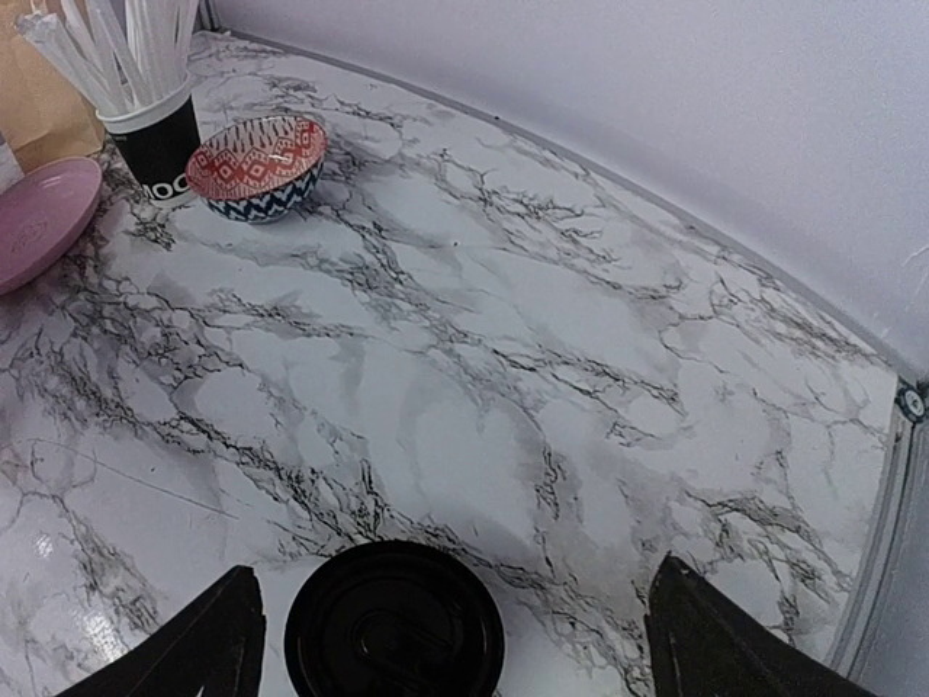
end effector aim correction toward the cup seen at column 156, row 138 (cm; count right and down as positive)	-24.1, -9.2
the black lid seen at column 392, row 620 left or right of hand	left
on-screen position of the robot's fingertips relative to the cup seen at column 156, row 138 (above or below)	below
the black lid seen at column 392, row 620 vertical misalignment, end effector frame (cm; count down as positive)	11.5
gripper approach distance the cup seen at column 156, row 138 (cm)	31.6
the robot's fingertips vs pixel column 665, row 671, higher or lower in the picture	higher
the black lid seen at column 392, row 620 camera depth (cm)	20.4
